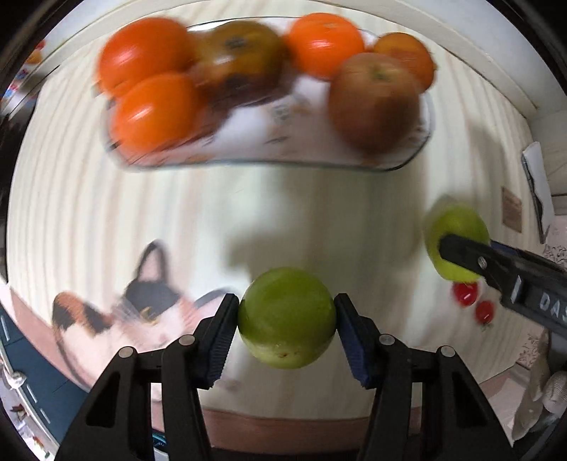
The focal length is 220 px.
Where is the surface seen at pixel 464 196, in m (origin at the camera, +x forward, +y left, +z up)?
(0.156, -0.176, 0.043)

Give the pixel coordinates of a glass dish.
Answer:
(307, 139)

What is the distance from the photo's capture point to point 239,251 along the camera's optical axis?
150 mm

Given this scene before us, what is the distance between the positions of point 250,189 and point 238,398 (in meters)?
0.176

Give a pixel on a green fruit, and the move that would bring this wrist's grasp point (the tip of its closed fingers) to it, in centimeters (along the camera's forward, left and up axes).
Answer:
[286, 319], offset (-4.1, -0.1, 0.1)

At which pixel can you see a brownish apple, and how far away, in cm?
(374, 106), 9.0 cm

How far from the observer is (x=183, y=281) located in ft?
0.488

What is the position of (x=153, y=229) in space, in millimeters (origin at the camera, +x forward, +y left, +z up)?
(147, 102, 9)

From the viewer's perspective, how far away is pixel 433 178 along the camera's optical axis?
0.506 ft

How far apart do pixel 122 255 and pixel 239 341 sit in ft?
0.398

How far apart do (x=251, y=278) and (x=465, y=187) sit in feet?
0.714

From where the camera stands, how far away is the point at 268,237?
0.150 metres

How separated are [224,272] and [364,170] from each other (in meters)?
0.128

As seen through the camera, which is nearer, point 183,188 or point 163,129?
point 163,129

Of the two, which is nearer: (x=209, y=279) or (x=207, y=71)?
(x=207, y=71)

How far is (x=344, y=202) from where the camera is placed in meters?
0.151

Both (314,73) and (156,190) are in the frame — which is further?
(156,190)

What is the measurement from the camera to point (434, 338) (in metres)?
0.159

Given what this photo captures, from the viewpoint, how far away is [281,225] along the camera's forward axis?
15.0cm

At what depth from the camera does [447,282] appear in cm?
15.8
